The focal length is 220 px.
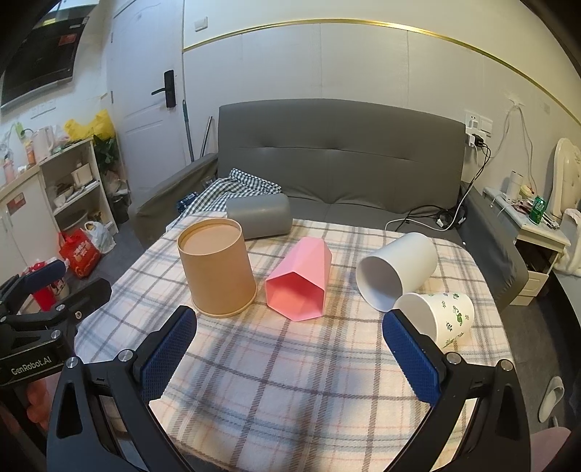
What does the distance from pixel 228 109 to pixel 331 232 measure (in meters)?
0.912

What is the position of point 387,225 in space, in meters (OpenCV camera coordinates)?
(0.364, -0.069, 0.780)

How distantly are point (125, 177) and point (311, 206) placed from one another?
1.717m

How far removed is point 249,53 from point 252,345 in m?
1.196

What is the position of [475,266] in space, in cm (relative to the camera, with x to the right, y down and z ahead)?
(32.6, 4.0, 29.3)

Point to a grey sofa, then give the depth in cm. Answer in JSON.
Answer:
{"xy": [345, 163], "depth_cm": 86.8}

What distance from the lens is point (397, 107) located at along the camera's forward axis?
2.313ft

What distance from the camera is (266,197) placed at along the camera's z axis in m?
0.353

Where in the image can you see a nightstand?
(537, 236)

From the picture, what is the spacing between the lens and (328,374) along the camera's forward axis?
184mm

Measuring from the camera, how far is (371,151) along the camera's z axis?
2.661 feet

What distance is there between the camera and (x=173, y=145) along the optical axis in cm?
122.1

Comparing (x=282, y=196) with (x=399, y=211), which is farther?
(x=399, y=211)

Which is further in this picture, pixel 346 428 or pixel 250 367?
pixel 250 367

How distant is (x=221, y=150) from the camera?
3.331ft

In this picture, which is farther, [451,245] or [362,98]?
[362,98]

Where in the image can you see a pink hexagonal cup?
(300,278)

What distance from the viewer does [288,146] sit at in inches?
35.96

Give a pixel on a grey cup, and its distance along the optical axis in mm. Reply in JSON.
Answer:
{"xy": [260, 216], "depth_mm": 341}

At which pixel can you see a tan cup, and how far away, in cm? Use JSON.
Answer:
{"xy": [217, 267], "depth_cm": 21.1}

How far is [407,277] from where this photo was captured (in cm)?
20.9

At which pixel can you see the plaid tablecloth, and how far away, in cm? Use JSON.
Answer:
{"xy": [283, 378], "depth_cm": 18.3}

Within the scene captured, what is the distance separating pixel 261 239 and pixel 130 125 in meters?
1.707
